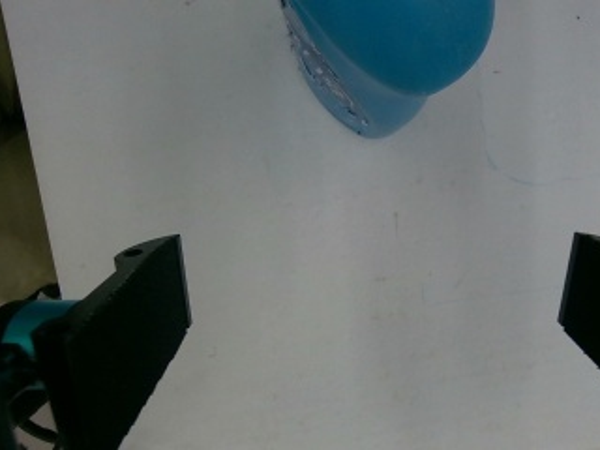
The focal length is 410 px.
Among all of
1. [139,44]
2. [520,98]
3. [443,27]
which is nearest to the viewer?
[443,27]

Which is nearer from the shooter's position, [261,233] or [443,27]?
[443,27]

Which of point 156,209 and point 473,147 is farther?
point 156,209

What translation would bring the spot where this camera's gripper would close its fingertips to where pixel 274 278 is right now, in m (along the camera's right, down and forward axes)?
(-0.034, 0.030, 0.169)

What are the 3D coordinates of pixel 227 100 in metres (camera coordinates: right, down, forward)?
(-0.047, -0.082, 0.271)

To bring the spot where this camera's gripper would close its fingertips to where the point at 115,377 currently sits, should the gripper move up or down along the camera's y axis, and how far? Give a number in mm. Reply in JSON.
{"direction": "down", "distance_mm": 20}

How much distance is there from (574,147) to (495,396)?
17.7 cm

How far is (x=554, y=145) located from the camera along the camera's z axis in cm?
25.3

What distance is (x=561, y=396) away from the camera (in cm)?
26.9

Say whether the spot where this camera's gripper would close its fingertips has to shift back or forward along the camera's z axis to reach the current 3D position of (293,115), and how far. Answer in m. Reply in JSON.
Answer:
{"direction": "forward", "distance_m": 0.156}

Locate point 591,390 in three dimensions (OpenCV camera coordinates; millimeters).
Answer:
(202, 115, 267)

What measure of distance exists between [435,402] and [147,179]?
9.89 inches

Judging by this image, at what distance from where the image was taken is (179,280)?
0.10 metres

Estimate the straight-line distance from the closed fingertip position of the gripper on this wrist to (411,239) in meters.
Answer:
0.17

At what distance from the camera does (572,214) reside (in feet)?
0.84

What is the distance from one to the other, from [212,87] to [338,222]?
0.12m

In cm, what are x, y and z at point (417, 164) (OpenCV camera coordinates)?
(7.7, -4.0, 26.3)

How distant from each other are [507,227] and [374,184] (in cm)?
9.3

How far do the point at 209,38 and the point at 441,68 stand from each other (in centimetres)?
19.9

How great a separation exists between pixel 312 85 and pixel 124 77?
0.411 ft

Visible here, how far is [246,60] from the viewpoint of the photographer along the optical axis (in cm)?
26.7

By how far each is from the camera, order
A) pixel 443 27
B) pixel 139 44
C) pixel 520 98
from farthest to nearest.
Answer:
1. pixel 139 44
2. pixel 520 98
3. pixel 443 27

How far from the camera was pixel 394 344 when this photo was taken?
0.28m

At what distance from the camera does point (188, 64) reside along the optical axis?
27.1 centimetres

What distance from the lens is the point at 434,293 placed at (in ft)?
0.89

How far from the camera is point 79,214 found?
28.9cm

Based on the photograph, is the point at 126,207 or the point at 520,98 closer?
the point at 520,98
